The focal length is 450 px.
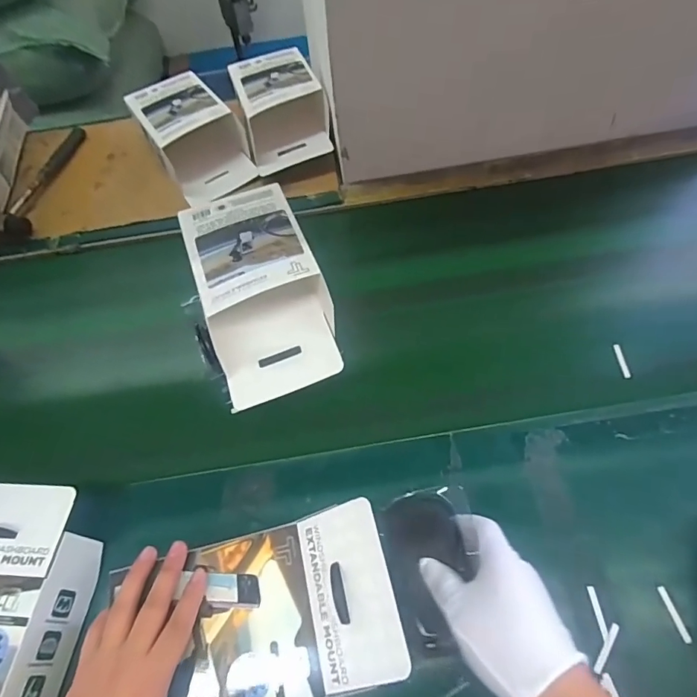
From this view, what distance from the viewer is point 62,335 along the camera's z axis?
67.7cm

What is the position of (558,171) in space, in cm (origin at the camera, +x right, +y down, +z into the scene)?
(34.7, -29.3, 74.8)

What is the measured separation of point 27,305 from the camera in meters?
0.69

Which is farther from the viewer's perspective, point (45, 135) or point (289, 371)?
point (45, 135)

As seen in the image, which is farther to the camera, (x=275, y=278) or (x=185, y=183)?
(x=185, y=183)

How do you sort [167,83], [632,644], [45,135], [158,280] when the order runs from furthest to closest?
[45,135]
[167,83]
[158,280]
[632,644]

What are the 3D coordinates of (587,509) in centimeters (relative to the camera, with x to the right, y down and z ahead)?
(24.9, 16.8, 47.0)

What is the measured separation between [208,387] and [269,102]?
1.630 feet

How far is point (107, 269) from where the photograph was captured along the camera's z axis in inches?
28.98

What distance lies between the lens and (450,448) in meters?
0.51

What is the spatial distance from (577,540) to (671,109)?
2.347ft

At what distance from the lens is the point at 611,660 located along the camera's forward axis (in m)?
0.41

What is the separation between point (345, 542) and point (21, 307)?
2.027 ft

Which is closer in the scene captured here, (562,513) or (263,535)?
(263,535)

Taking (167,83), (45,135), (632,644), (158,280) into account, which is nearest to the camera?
(632,644)

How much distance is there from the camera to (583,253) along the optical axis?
0.71 meters

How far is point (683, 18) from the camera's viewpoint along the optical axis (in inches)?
25.53

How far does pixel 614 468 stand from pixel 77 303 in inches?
30.28

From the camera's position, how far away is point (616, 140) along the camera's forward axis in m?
0.76

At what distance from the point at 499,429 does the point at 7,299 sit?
2.366 feet

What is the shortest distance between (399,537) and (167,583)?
8.04 inches

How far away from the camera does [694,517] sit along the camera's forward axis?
0.46 meters

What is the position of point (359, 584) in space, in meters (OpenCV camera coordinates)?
(0.009, 0.191, 0.364)
